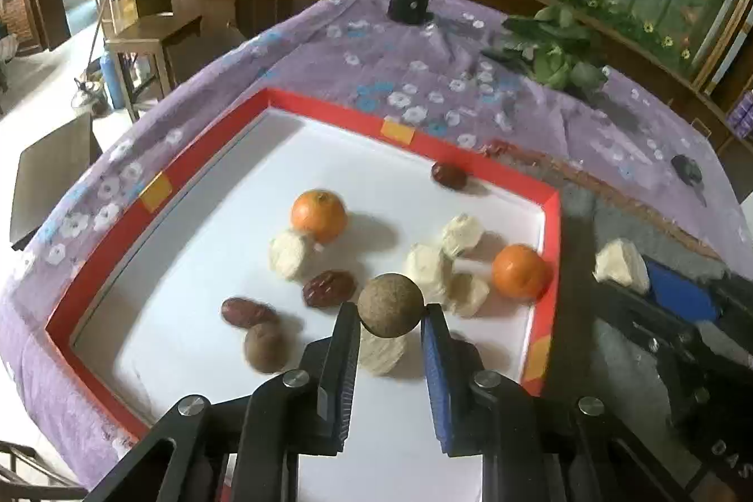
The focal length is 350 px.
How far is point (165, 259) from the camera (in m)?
0.190
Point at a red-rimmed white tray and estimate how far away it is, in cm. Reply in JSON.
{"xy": [138, 328], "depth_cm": 16.1}
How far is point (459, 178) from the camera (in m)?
0.256
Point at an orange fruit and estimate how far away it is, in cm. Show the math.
Position in the image: (319, 212)
Edges: (295, 201), (344, 228)
Size in pixels = sqrt((344 - 295)**2 + (228 - 201)**2) = 56 px
True size ~ 3.3 cm
Distance = focal length * true size / size in pixels = 350 * 3.3 / 56 = 20.6 cm
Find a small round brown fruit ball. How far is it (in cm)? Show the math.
Position in the image: (391, 300)
Edges: (367, 328), (413, 282)
Size in pixels = sqrt((413 - 367)**2 + (328 - 282)**2) = 65 px
True size ~ 2.2 cm
Distance = focal length * true size / size in pixels = 350 * 2.2 / 65 = 11.8 cm
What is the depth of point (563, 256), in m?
0.247
